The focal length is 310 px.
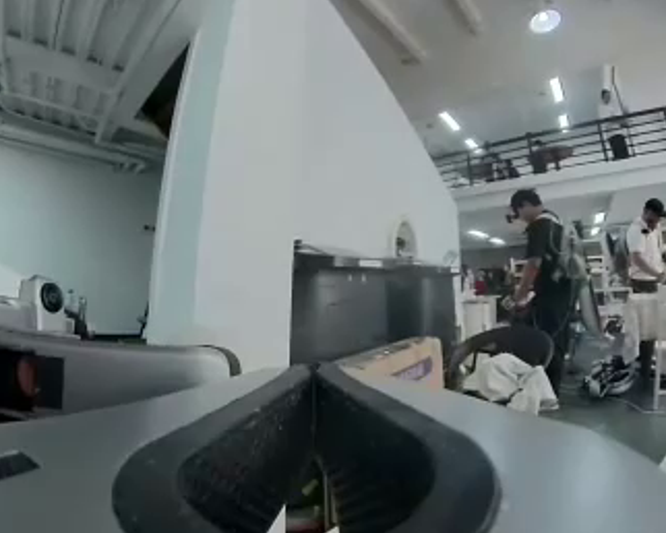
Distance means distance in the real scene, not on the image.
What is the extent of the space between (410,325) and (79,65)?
2987mm

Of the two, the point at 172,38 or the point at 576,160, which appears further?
the point at 576,160

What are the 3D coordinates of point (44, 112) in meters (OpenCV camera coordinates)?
(-3.031, -1.501, 2.245)

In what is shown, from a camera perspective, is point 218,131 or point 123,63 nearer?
point 218,131

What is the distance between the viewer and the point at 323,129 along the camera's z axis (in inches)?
77.28

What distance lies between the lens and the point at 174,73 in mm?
1857

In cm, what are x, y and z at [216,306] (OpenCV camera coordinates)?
(-21.8, 8.0, 56.9)

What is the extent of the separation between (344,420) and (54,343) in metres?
0.099

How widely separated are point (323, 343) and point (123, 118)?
2.731 meters

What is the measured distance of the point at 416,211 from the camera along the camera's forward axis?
3055 millimetres

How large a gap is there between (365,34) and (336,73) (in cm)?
352.8

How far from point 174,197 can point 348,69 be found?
225.9 centimetres

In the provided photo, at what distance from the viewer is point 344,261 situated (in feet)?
3.500

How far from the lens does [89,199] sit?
114.40 inches

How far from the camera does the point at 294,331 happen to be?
1.008 meters

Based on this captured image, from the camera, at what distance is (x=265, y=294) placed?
2.166 feet

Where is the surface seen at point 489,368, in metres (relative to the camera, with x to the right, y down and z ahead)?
(0.686, 0.465, 1.320)

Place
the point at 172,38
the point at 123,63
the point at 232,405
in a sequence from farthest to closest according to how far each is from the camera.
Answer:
the point at 123,63
the point at 172,38
the point at 232,405

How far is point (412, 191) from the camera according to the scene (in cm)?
299.8

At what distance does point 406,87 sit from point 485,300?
176.05 inches

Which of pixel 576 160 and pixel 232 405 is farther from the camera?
pixel 576 160

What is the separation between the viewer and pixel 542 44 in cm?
406.8

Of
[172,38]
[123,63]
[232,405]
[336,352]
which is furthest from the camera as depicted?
[123,63]
